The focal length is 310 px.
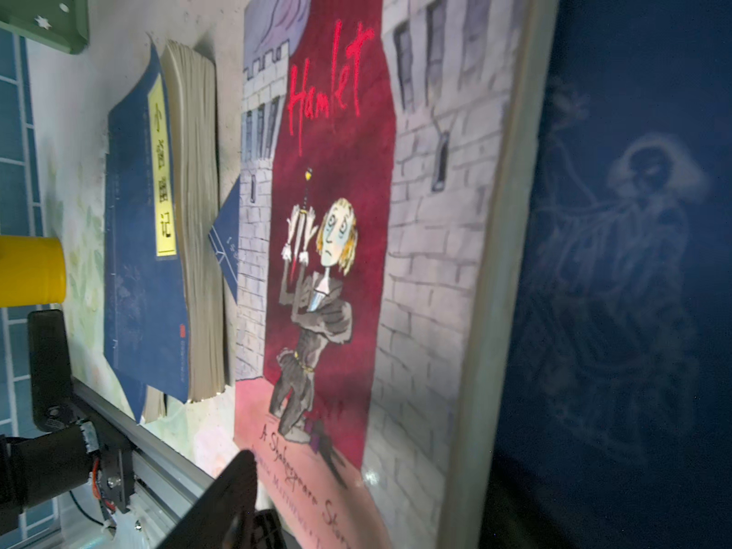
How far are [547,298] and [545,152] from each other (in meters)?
0.03

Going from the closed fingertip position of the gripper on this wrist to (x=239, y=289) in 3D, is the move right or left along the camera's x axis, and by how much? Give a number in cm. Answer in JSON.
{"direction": "left", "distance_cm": 5.9}

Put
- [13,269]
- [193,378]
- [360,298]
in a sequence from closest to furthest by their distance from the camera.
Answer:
[360,298], [193,378], [13,269]

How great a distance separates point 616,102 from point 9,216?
30.75 inches

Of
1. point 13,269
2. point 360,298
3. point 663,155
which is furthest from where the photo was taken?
point 13,269

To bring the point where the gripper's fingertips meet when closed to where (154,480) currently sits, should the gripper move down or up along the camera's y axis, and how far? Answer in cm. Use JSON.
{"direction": "down", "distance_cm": 11.9}

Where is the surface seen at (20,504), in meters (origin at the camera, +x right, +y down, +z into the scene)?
(-0.320, 0.198, 0.266)

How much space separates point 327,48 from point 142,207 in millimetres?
170

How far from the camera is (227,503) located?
2.86 inches

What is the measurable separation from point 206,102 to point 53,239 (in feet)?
1.42

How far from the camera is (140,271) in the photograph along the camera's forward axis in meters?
0.20

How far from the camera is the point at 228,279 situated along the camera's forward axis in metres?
0.17

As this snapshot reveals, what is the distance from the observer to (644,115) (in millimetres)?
61

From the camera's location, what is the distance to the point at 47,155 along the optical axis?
44.3 centimetres

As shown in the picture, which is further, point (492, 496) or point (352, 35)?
point (352, 35)

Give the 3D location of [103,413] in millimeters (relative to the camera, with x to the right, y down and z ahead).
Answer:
(-311, 154, 348)

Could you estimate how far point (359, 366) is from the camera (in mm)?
86

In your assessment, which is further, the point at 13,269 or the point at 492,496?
the point at 13,269

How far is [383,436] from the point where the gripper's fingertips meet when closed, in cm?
2.3

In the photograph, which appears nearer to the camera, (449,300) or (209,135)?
(449,300)

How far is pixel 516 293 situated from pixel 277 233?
8.9 cm

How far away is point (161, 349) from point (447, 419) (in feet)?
0.63

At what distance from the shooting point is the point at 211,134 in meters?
0.18

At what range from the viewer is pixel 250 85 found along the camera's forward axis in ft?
0.45

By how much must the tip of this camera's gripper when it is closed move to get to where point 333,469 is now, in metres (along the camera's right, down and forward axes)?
(-0.006, 0.003, 0.002)

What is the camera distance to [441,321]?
0.208ft

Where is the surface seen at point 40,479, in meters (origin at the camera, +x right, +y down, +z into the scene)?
(-0.315, 0.184, 0.279)
